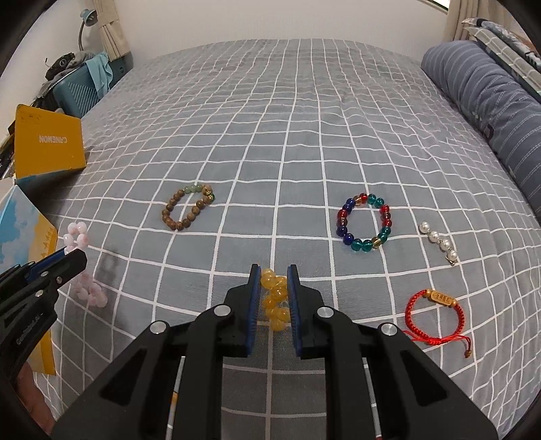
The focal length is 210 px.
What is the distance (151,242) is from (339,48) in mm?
889

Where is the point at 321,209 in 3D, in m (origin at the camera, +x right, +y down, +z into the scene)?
(0.044, -0.010, 0.201)

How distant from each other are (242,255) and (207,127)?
25.4cm

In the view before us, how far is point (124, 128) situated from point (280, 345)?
1.792 feet

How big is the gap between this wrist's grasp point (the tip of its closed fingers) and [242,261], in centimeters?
5.0

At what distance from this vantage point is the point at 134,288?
0.154m

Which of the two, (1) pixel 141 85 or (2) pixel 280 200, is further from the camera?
(1) pixel 141 85

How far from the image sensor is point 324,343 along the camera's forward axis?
0.062 meters

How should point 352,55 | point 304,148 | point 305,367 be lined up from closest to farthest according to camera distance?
point 305,367 → point 304,148 → point 352,55

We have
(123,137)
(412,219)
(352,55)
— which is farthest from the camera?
(352,55)

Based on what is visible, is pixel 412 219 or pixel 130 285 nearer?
pixel 130 285

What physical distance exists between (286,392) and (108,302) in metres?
0.181

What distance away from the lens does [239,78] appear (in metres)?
0.485

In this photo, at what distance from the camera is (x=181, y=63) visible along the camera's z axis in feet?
2.029

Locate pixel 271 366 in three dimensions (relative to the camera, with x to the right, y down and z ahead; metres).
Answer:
(-0.003, 0.103, 0.121)

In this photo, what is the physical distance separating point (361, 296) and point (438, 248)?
0.107 m

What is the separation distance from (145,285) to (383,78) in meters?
0.796

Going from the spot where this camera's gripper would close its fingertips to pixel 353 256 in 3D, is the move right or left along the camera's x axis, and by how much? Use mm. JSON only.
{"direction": "right", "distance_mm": 65}

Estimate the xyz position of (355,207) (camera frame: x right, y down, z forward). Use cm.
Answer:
(8.1, -1.3, 20.2)

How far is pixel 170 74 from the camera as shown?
58.8 centimetres

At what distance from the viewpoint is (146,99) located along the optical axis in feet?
1.574

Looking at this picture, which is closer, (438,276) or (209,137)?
(438,276)

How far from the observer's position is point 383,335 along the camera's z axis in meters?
0.058

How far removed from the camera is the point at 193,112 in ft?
1.208

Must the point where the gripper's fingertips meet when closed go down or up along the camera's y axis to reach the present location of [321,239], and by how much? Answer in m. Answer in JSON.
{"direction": "up", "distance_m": 0.020}

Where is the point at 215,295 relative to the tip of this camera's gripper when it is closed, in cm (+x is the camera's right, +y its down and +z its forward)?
(-4.9, 2.3, 2.4)

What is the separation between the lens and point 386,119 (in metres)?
0.340
